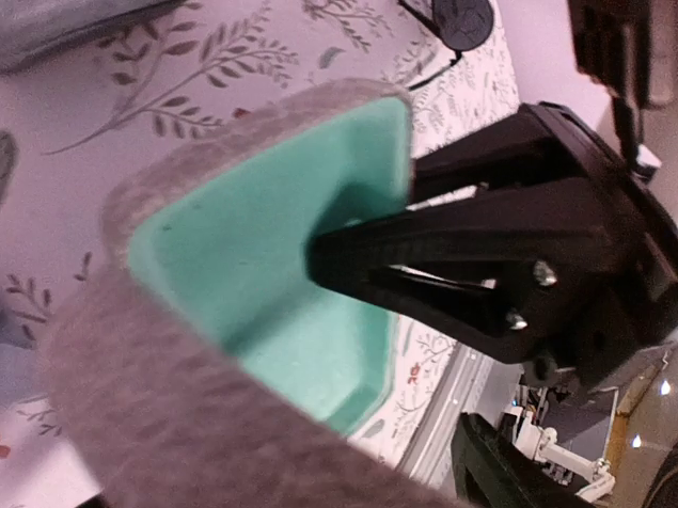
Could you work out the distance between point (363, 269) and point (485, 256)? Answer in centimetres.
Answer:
The distance is about 3.4 centimetres.
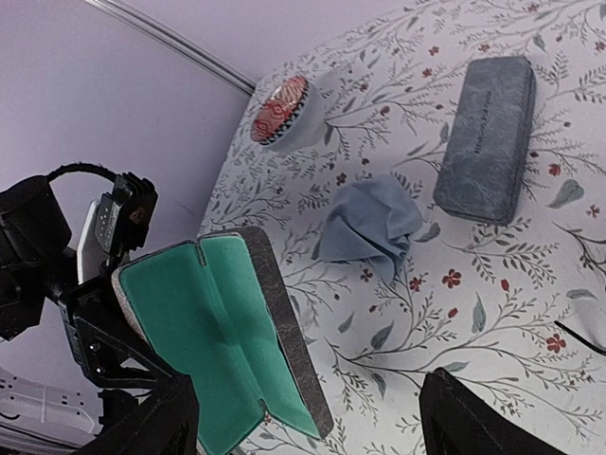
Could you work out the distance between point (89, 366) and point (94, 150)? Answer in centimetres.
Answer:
The distance is about 56.6 centimetres.
